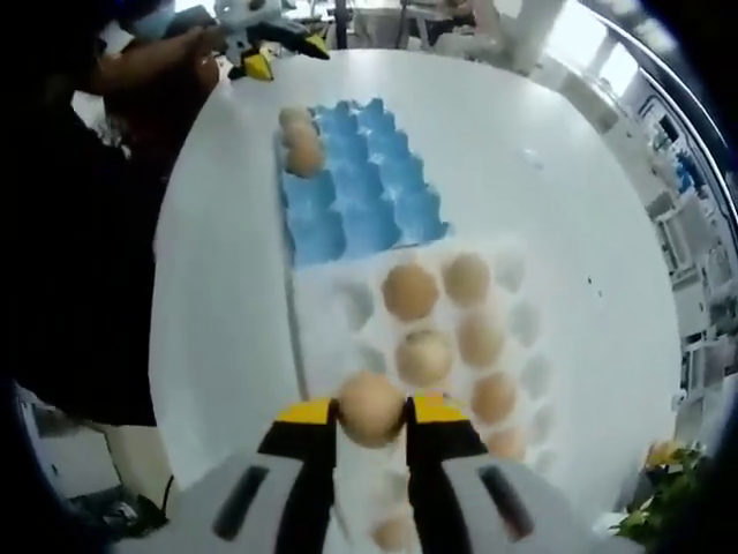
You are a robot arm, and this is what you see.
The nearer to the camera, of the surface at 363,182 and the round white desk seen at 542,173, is the surface at 363,182.
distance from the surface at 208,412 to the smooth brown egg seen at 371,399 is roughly 19 cm
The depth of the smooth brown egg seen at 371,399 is 10 cm.
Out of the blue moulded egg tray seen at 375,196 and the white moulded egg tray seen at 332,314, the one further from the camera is the blue moulded egg tray.
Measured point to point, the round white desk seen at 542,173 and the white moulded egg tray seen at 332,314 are 39 cm apart.
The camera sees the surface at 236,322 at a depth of 20 cm.
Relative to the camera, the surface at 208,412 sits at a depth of 17 cm.
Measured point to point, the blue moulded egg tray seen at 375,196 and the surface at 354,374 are 16 cm apart.
